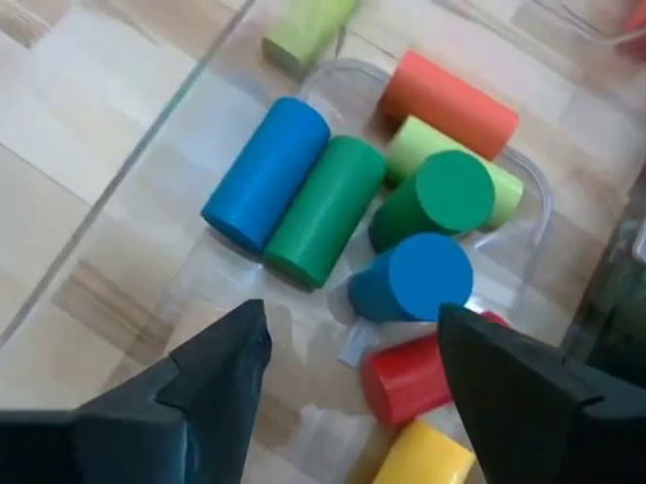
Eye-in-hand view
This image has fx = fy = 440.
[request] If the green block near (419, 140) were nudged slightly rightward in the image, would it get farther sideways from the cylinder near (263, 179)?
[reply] yes
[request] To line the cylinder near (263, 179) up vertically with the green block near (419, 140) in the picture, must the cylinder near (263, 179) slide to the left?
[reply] no
